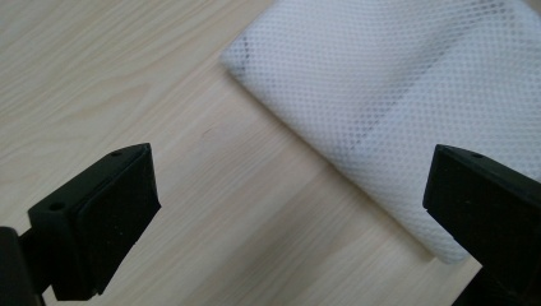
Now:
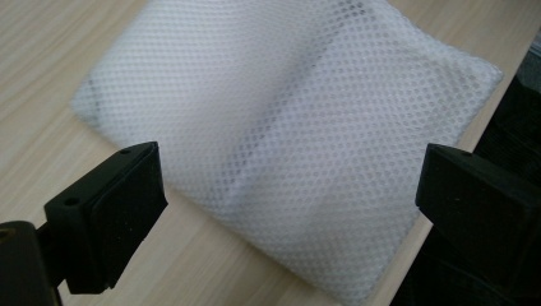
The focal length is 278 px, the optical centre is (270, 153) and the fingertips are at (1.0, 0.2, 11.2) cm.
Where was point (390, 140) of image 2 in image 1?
[510, 124]
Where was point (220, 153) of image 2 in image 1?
[354, 112]
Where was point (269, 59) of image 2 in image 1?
[407, 41]
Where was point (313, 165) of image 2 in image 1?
[437, 133]
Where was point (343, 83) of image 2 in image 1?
[474, 70]
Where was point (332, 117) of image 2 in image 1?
[459, 97]
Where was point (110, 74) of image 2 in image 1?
[263, 34]
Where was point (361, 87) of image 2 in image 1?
[489, 75]
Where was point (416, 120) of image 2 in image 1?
[536, 111]
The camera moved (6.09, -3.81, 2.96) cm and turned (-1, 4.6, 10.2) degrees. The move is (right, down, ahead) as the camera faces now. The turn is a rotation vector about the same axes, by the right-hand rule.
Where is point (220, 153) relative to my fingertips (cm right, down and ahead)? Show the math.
Match in image 1: (354, 112)
Lens distortion: small
With the camera's turn undone = (354, 112) rotated by (1, -4.6, -10.2) degrees = (322, 96)
Disparity in x = 322 - 220 = 102 px
Pixels from centre = 322 - 270 = 52 px
Depth = (focal length * move right - pixels from centre * move ahead) / disparity = (278 * 6.09 - 52 * 2.96) / 102 = (1693.02 - 153.92) / 102 = 1539.1 / 102 = 15.1 cm
Right of the camera = (x - centre x) * depth / focal length = (220 - 270) * 15.1 / 278 = -2.7 cm
Down from the camera = (y - centre y) * depth / focal length = (153 - 153) * 15.1 / 278 = 0.0 cm
Offset = (right, down, depth) - fingertips = (-2.7, 0.0, 15.1) - (1.0, 0.2, 11.2) = (-3.7, -0.2, 3.9) cm
Between the fingers? no
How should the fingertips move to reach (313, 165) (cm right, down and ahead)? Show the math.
Match in image 1: (437, 133)
Lens distortion: small
With the camera's turn undone = (437, 133) rotated by (1, -4.6, -10.2) degrees = (402, 103)
Disparity in x = 402 - 313 = 89 px
Pixels from centre = 402 - 270 = 132 px
Depth = (focal length * move right - pixels from centre * move ahead) / disparity = (278 * 6.09 - 132 * 2.96) / 89 = (1693.02 - 390.72) / 89 = 1302.3 / 89 = 14.6 cm
Right of the camera = (x - centre x) * depth / focal length = (313 - 270) * 14.6 / 278 = 2.3 cm
Down from the camera = (y - centre y) * depth / focal length = (165 - 153) * 14.6 / 278 = 0.6 cm
Offset = (right, down, depth) - fingertips = (2.3, 0.6, 14.6) - (1.0, 0.2, 11.2) = (1.3, 0.4, 3.4) cm
Between the fingers? no
